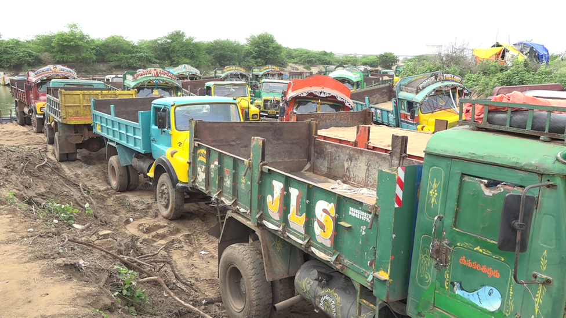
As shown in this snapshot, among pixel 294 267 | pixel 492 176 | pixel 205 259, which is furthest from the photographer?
pixel 205 259

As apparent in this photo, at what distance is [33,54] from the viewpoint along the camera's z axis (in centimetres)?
4797

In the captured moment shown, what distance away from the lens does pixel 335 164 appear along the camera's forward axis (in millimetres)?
6340

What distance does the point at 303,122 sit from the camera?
663 centimetres

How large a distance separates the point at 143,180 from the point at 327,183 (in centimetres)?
667

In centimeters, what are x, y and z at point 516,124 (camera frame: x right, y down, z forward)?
(150, -22, 282)

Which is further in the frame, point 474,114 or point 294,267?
point 294,267

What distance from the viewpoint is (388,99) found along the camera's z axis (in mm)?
19031

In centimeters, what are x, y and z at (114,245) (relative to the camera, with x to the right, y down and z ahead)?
(-234, 121, 611)

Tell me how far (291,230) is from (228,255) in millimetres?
1164

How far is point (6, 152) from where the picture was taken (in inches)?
420

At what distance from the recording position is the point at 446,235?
2877 mm

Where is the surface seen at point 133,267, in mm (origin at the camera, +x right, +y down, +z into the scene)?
(-1927, 1399, 5672)

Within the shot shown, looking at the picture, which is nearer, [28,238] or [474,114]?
[474,114]

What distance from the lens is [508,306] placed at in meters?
2.55

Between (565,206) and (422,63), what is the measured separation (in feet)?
92.1

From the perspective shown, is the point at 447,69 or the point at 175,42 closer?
the point at 447,69

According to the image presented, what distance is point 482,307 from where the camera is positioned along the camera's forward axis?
270 cm

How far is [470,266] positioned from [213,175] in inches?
144

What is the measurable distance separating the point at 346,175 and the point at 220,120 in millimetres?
3451

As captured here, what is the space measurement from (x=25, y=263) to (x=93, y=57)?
51498 mm

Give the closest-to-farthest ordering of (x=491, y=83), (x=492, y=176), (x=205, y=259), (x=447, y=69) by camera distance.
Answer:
(x=492, y=176) < (x=205, y=259) < (x=491, y=83) < (x=447, y=69)

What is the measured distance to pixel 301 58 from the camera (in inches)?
2847
